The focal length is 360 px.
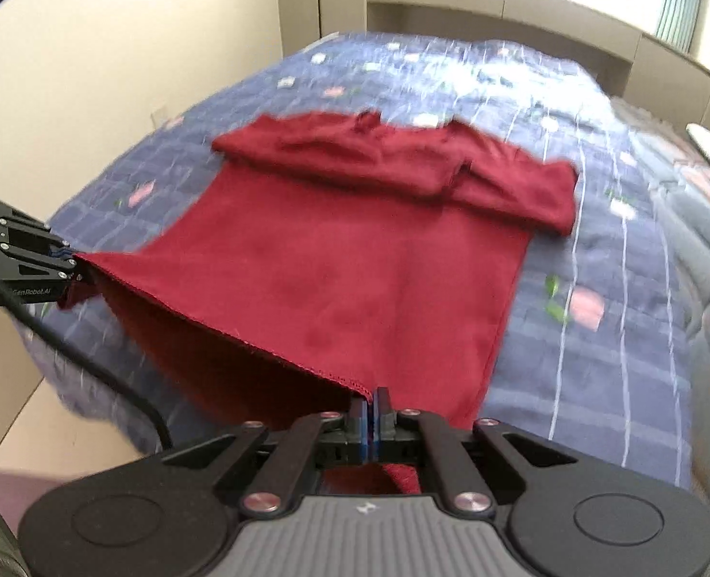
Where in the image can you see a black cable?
(100,378)

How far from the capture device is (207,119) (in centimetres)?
62.3

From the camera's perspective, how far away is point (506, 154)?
0.456 meters

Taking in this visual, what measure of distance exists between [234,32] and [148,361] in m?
1.869

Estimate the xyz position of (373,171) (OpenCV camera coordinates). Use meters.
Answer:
(0.020, -0.134, 0.395)

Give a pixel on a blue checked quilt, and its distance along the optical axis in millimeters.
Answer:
[604, 363], 254 millimeters

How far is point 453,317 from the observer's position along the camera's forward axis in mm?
285

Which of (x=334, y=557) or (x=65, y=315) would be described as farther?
(x=65, y=315)

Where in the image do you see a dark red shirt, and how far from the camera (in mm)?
(345, 247), 339 mm

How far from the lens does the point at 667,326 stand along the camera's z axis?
0.274m

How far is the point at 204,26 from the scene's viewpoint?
4.076ft

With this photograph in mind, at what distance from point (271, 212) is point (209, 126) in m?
0.358

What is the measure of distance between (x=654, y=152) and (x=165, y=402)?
44.29 inches

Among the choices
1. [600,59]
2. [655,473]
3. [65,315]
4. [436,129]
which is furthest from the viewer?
[600,59]

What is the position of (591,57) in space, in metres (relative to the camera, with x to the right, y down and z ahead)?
(1.320, -1.362, 1.378)

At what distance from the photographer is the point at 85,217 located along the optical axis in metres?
0.443

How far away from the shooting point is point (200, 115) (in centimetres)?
64.2

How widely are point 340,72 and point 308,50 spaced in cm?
34.1

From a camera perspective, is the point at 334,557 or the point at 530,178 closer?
the point at 334,557

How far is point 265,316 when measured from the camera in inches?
11.17
